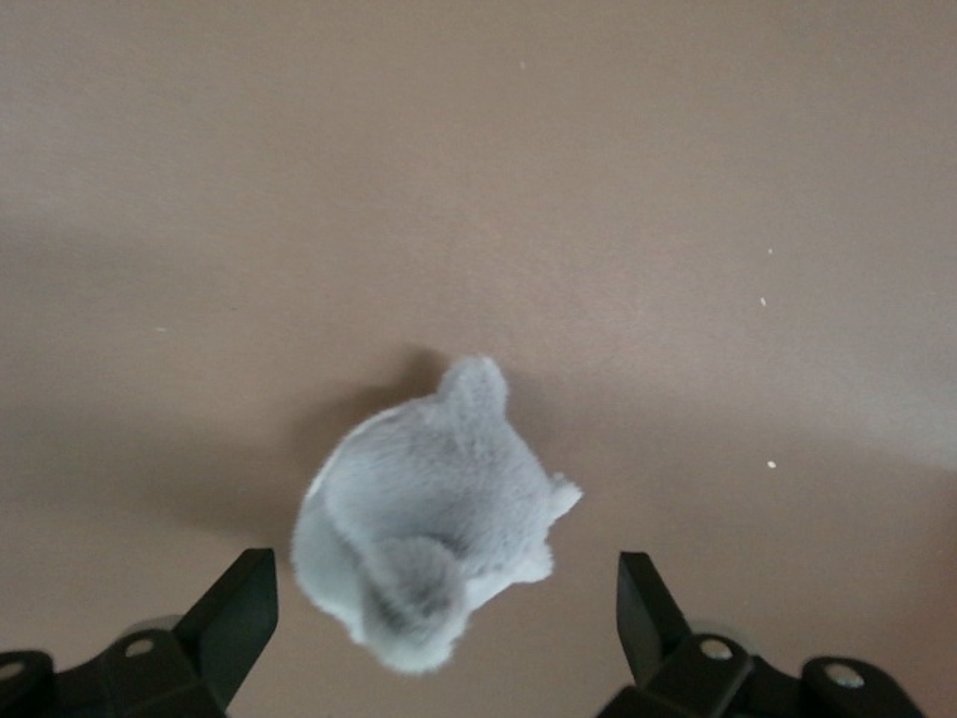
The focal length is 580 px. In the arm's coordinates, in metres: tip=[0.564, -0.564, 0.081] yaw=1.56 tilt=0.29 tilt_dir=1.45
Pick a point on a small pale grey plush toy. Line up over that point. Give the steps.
Small pale grey plush toy: at (428, 516)
Going straight down, the gripper lands at: (446, 584)
Gap right in the image ≈ 0.000 m
Gap up in the image ≈ 0.011 m
Image right, in the arm's axes = (cos(yaw), sin(yaw)) = (cos(1.56), sin(1.56)) = (0.011, 1.000)
Image up, in the arm's axes = (-sin(yaw), cos(yaw)) = (-1.000, 0.011)
Move = gap right × image right + gap up × image up = 0.000 × (0.011, 1.000) + 0.011 × (-1.000, 0.011) = (-0.011, 0.000) m
New position = tip + move = (0.564, -0.564) + (-0.011, 0.000) = (0.553, -0.564) m
Length of the move = √((-0.011)² + 0.000²) = 0.011 m
Lined up to begin with (within 0.02 m)? 0.011 < 0.02, so yes
